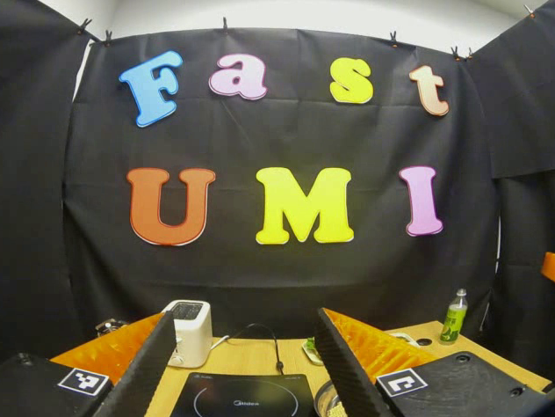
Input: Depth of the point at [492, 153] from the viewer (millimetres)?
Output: It's about 950 millimetres away.
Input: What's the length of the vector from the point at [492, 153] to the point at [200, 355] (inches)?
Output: That's roughly 53.6 inches.
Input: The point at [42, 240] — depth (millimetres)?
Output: It's 680 millimetres away.
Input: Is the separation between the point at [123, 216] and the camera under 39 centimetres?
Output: no
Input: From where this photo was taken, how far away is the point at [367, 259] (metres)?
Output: The point at [367, 259] sits about 0.929 metres away.
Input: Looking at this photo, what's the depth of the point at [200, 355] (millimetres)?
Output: Maybe 569 millimetres.
